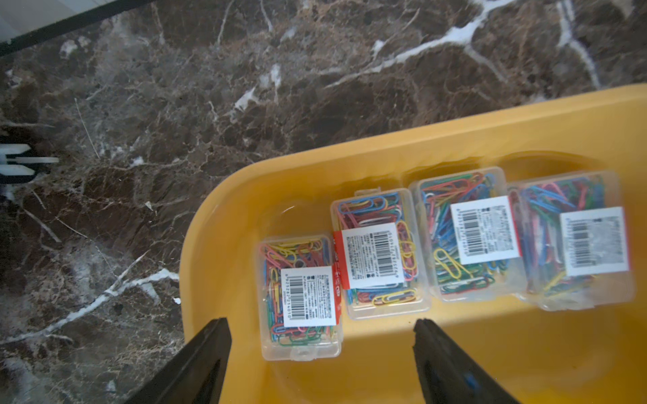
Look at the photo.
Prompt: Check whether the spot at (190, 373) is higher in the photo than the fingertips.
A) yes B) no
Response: B) no

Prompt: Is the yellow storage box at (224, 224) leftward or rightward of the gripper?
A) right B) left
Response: B) left

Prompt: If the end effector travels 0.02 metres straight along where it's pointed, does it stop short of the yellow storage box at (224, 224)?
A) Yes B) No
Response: A) Yes

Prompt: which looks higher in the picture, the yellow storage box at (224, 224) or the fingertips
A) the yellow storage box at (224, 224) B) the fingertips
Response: A) the yellow storage box at (224, 224)

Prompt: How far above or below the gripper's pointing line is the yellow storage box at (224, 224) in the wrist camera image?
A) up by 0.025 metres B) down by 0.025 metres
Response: A) up by 0.025 metres

